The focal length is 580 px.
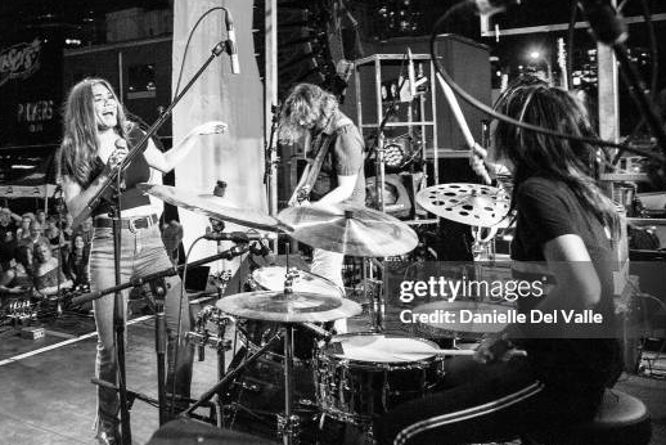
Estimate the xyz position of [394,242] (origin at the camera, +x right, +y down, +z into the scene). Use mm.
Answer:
(325, 106, 3117)

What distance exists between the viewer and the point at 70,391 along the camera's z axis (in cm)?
434

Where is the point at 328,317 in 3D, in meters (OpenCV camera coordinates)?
(-0.02, 0.41, 2.55)

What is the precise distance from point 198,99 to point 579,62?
17.2ft

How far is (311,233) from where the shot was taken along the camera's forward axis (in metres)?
3.00

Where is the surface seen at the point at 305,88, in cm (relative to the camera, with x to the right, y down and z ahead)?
(-19, -94, 404)

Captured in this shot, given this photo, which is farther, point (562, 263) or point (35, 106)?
point (35, 106)

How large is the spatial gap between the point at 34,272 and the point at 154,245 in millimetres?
5587

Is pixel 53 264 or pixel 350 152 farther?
pixel 53 264

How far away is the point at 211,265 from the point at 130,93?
64.4 ft

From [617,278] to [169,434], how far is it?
10.5 feet

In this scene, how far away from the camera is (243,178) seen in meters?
7.06

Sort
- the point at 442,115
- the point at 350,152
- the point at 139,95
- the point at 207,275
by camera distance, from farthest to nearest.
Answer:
the point at 139,95
the point at 442,115
the point at 207,275
the point at 350,152

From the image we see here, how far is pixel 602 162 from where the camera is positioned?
2.46m

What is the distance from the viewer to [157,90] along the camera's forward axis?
2363 cm

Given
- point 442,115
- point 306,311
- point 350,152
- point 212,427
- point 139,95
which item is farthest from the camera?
point 139,95

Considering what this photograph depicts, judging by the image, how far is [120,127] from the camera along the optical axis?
10.8 ft

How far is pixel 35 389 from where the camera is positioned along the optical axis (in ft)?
14.4

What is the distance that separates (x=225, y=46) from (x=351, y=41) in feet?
17.8

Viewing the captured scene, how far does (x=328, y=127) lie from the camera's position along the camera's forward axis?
4056mm

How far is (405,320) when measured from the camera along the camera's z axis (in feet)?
19.3

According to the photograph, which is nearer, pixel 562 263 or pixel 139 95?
pixel 562 263

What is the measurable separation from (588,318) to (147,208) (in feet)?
7.57
